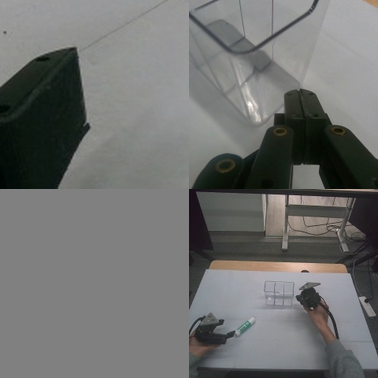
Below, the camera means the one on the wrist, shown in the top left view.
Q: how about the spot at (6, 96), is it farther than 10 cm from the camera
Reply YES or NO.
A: NO
